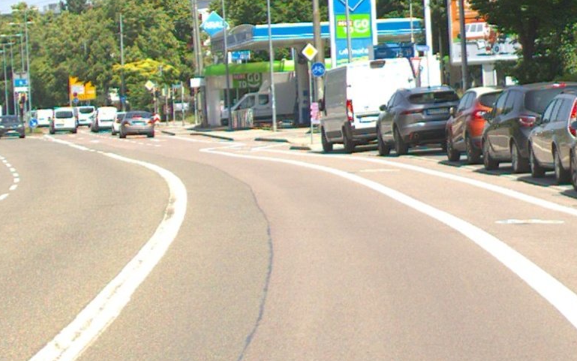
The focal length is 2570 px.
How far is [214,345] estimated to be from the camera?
15623 millimetres

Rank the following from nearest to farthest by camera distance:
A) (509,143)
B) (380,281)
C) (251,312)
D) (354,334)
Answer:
(354,334) < (251,312) < (380,281) < (509,143)

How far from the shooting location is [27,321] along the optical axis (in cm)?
1800

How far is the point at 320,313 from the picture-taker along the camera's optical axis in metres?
17.5

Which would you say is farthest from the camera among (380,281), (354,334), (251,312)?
(380,281)

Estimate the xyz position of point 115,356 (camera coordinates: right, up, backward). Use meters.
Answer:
(-1.01, -1.02, -15.07)

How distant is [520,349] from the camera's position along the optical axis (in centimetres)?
1515

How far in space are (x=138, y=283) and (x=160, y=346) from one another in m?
5.10

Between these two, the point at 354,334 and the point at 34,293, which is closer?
the point at 354,334

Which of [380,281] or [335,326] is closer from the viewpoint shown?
[335,326]

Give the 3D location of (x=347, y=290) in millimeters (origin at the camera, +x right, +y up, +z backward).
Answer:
(443, -819, -19330)

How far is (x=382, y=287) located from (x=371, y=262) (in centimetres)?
307

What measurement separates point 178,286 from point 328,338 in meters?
4.81

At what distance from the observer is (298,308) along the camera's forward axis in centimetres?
1788

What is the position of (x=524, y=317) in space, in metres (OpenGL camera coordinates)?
(1.58, -0.91, -17.19)

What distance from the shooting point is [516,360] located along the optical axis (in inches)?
572

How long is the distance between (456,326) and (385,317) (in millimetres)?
689

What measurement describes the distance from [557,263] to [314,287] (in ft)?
10.5

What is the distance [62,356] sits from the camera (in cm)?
1517

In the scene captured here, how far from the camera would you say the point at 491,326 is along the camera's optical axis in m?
16.6

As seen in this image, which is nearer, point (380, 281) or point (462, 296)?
point (462, 296)

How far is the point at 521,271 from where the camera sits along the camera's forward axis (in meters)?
21.3

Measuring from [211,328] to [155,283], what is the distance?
12.5ft
